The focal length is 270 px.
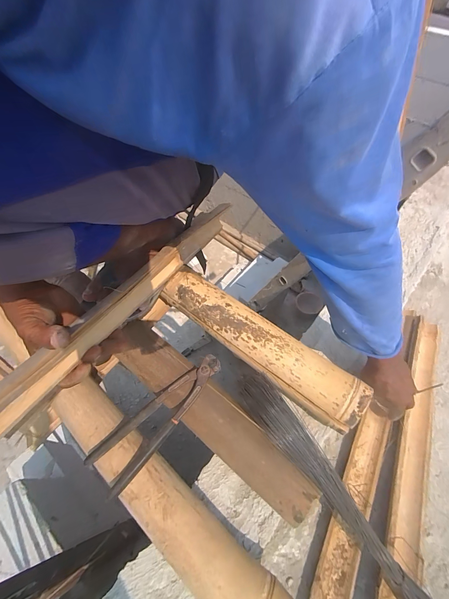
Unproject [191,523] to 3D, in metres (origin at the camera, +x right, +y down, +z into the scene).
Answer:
(-0.042, 0.284, 0.344)

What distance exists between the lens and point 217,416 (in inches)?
15.89

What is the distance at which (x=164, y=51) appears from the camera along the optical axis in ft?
0.476

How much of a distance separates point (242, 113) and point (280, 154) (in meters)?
0.033

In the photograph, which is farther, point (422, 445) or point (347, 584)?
point (422, 445)

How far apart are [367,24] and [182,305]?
454mm

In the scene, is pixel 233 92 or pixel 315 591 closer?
pixel 233 92

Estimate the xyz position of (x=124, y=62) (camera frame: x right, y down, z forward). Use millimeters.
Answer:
(-56, -134, 153)

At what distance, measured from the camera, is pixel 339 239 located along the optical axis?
244 millimetres

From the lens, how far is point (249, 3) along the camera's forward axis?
4.44 inches

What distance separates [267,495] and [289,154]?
399mm

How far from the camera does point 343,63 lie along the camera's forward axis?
126 mm

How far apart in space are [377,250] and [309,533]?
452mm

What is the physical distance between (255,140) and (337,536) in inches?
21.85

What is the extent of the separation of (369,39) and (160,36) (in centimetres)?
10.2

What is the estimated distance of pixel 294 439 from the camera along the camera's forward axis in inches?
14.78

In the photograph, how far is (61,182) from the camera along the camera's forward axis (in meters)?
0.213

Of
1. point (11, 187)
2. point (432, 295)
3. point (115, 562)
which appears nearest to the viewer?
point (11, 187)

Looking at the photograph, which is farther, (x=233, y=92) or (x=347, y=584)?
(x=347, y=584)

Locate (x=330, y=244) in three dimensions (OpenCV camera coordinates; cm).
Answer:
(10.0, -5.2, 25.5)

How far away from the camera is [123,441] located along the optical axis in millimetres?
389

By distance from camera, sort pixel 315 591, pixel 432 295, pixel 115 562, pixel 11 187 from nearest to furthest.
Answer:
1. pixel 11 187
2. pixel 315 591
3. pixel 115 562
4. pixel 432 295

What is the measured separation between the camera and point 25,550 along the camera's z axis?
1.637 feet
